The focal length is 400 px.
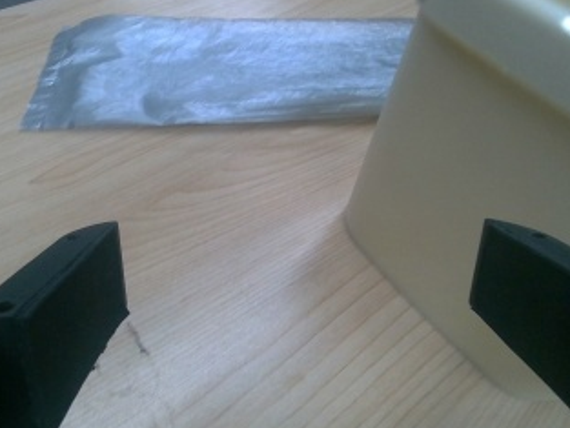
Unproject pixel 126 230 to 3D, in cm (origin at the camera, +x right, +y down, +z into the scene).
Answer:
(-8.9, 0.9, 21.6)

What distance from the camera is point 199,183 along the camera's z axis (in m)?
0.239

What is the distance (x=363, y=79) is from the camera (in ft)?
0.957

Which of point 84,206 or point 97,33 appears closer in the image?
point 84,206

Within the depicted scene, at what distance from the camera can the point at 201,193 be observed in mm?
235

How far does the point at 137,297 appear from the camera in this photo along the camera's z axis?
7.73 inches

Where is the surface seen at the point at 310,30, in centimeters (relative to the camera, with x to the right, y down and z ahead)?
(2.0, -14.8, 31.9)

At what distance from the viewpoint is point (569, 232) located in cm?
14.1

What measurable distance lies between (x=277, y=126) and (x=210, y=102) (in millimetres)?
51

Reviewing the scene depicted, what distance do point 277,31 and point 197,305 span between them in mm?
232

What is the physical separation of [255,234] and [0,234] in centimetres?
13.9

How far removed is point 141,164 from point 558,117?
20.8 centimetres

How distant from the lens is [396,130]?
0.580 ft

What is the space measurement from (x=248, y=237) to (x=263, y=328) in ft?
0.170

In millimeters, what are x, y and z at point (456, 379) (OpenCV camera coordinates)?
(83, 80, 197)

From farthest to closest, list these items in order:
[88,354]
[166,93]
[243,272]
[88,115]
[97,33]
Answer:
[97,33] → [166,93] → [88,115] → [243,272] → [88,354]

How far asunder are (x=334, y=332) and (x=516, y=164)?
0.366ft

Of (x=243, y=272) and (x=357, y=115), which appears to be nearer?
(x=243, y=272)

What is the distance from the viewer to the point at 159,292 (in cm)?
20.0

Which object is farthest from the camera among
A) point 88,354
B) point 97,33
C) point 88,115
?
point 97,33

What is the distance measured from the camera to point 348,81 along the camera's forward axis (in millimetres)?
293

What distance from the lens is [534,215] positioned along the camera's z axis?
0.146m

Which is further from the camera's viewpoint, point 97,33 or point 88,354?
point 97,33
